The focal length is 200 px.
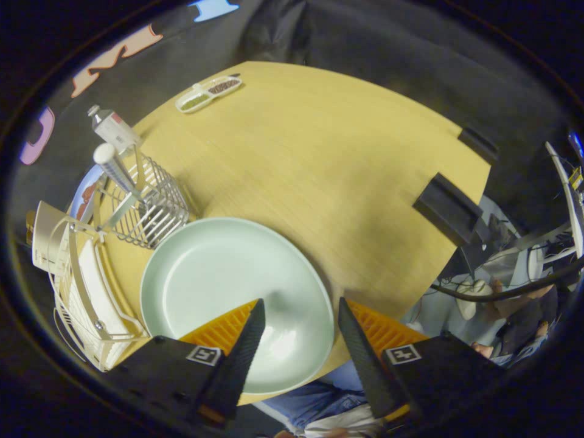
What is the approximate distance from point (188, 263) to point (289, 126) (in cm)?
25.5

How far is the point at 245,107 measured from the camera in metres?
0.325

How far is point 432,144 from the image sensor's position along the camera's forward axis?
213 mm

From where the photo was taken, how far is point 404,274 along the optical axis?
0.523 ft

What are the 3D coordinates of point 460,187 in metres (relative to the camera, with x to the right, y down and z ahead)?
(0.211, -0.050, 0.181)

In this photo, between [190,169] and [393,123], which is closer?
[393,123]

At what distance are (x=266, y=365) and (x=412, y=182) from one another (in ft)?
0.914

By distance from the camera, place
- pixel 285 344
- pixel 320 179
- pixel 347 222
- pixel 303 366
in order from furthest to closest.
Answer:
1. pixel 320 179
2. pixel 347 222
3. pixel 285 344
4. pixel 303 366

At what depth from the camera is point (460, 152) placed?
199 millimetres

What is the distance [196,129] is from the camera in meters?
0.325

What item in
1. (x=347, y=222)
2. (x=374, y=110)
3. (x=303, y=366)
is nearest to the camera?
(x=303, y=366)

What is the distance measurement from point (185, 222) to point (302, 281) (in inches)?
6.20

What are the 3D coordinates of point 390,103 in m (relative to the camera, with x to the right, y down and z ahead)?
(0.168, -0.240, 0.265)

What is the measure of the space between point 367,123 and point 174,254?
0.326 meters

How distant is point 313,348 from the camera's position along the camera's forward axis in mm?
137

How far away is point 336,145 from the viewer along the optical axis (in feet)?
0.787

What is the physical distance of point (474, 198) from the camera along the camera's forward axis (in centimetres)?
17.0

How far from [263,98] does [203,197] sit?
26.2cm

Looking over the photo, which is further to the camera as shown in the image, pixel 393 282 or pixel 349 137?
pixel 349 137

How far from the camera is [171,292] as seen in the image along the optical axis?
0.188m

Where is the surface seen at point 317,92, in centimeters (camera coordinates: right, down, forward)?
(4.2, -28.2, 30.7)

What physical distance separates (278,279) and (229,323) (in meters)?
0.078
